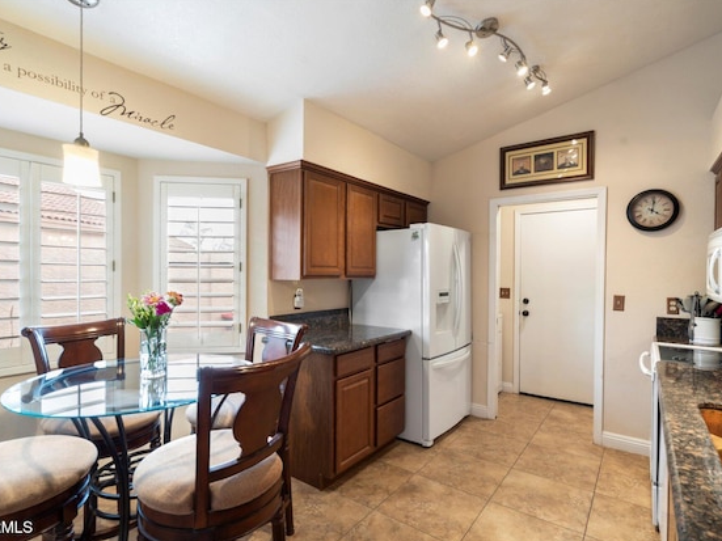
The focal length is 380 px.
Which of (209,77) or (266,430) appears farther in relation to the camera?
(209,77)

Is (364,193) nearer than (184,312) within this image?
No

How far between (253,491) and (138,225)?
212 cm

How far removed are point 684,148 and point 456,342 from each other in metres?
2.22

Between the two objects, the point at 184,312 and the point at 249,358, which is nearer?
the point at 249,358

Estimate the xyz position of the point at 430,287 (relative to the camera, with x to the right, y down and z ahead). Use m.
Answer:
(0.54, 0.13, 2.99)

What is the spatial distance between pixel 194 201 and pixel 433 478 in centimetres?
253

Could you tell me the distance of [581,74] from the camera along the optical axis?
2906 millimetres

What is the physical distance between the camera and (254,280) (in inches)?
112

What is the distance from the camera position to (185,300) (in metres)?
2.71

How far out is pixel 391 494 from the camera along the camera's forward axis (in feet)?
7.73

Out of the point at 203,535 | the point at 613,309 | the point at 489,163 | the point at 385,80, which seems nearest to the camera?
the point at 203,535

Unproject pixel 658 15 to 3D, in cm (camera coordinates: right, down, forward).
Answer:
(183, -157, 239)

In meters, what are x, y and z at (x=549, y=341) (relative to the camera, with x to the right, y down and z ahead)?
(2.06, 0.77, 4.21)

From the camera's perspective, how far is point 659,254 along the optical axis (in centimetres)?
292

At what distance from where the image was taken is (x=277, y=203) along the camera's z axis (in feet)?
9.14

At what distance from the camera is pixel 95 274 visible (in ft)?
8.08

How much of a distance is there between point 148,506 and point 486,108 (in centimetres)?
330

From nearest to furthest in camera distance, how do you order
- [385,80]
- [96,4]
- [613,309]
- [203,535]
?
[203,535]
[96,4]
[385,80]
[613,309]

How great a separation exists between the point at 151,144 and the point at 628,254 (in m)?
3.54

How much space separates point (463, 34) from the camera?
227cm

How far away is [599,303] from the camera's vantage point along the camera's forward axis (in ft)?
10.3

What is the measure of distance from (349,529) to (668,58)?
387 cm
